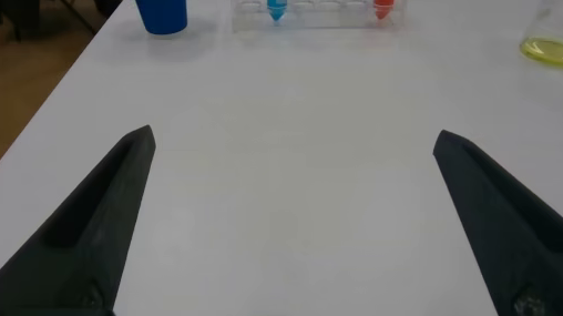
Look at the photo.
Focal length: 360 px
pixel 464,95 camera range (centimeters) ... 40
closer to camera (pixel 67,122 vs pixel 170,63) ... pixel 67,122
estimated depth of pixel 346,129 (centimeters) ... 35
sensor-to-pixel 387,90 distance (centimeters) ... 40
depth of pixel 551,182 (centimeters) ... 31
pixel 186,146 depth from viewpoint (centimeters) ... 33
